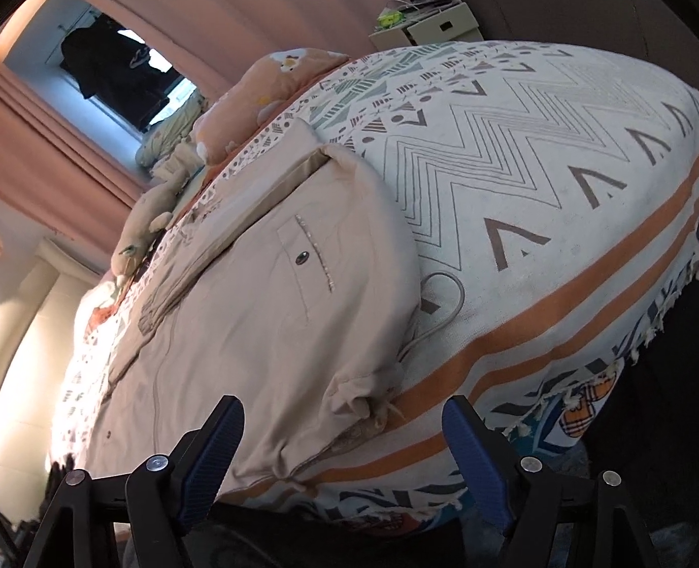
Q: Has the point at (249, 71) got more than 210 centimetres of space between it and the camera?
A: No
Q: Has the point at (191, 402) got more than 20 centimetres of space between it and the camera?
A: Yes
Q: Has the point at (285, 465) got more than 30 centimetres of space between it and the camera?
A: No
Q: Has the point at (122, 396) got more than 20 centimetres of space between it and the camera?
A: Yes
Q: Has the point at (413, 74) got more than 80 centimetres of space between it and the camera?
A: No
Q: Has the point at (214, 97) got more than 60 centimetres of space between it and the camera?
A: Yes
